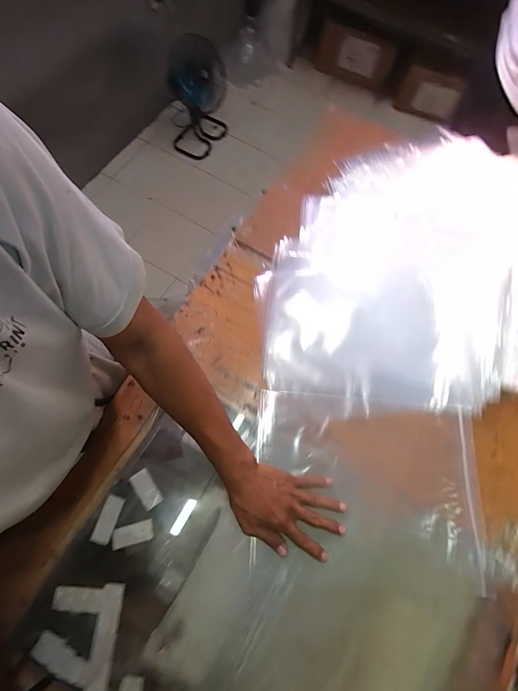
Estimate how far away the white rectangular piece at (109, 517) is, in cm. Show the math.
Opposite edges: (117, 496), (97, 544)
Real size ≈ 7.8 cm
Size in pixels = sqrt((117 - 97)^2 + (544 - 496)^2) = 52 px
Focal length ≈ 340 px
Depth = focal length * real size / size in pixels = 340 * 7.8 / 52 = 51.0 cm
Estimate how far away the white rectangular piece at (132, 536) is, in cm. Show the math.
Opposite edges: (111, 541), (153, 528)
Real size ≈ 6.4 cm
Size in pixels = sqrt((153 - 111)^2 + (541 - 528)^2) = 44 px
Depth = focal length * real size / size in pixels = 340 * 6.4 / 44 = 49.5 cm
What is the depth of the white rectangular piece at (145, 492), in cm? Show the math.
Opposite edges: (135, 473), (156, 506)
Real size ≈ 6.1 cm
Size in pixels = sqrt((156 - 135)^2 + (506 - 473)^2) = 39 px
Depth = focal length * real size / size in pixels = 340 * 6.1 / 39 = 53.2 cm
